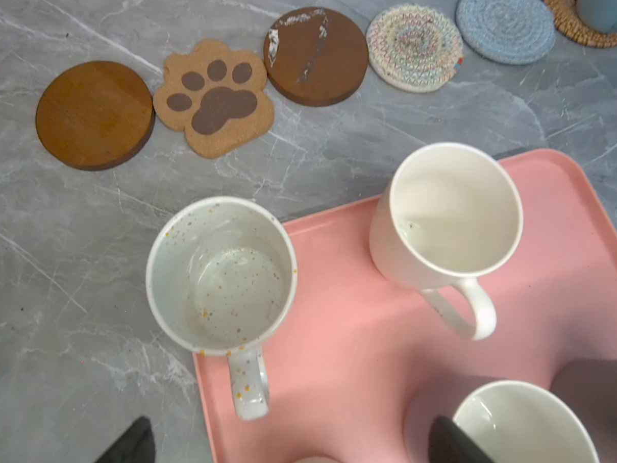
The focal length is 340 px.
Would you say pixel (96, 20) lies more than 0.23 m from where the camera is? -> yes
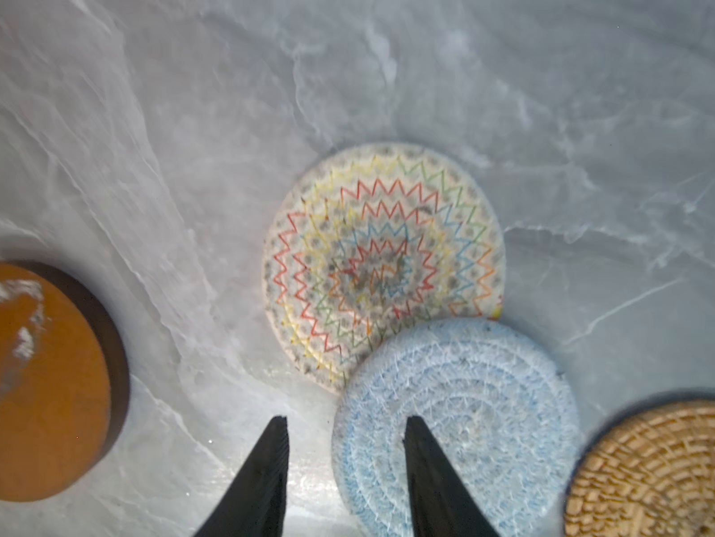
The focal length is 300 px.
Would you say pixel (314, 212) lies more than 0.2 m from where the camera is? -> no
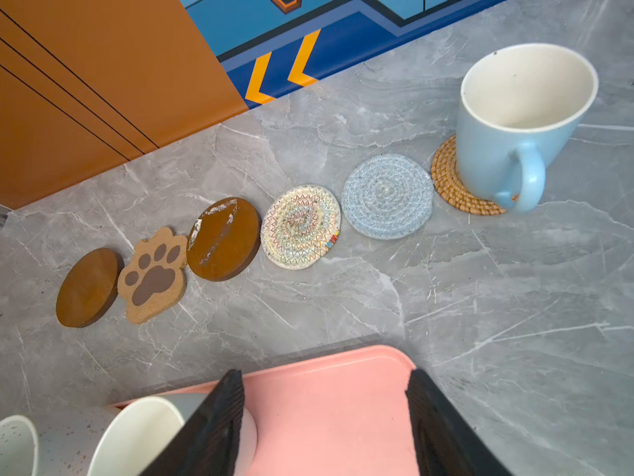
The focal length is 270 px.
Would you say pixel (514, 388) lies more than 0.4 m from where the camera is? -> no
